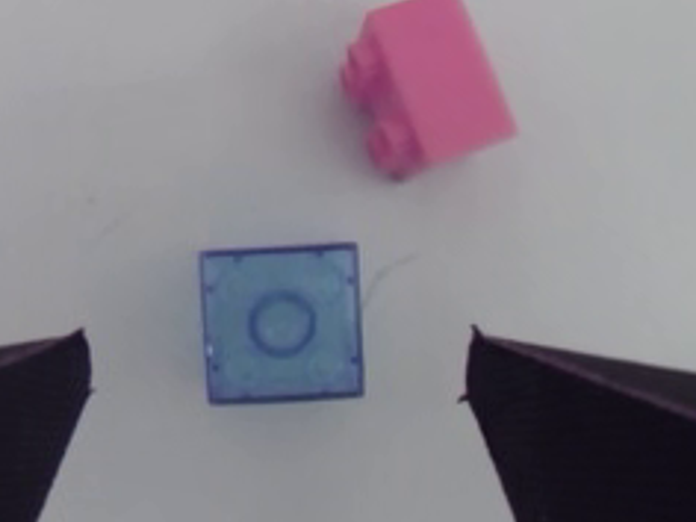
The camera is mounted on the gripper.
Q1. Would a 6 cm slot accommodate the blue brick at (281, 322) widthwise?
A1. yep

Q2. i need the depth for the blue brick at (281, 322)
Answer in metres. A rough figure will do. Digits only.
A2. 0.13

